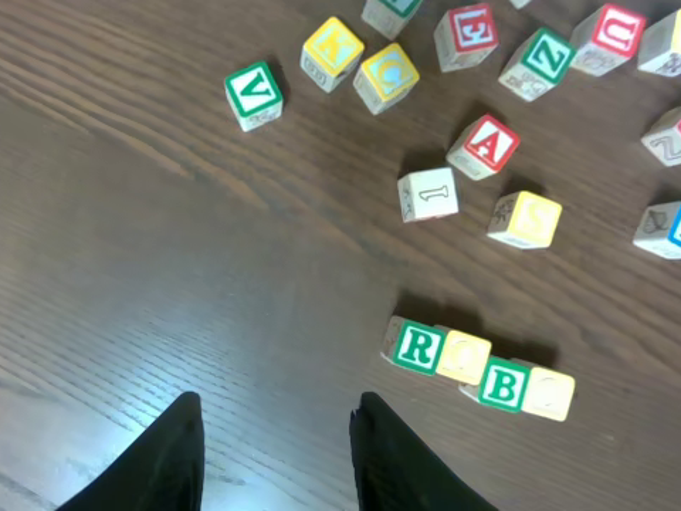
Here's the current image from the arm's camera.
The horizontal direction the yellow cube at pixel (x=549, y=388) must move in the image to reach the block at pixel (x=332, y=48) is left.
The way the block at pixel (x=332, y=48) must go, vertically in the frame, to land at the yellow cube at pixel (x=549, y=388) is down.
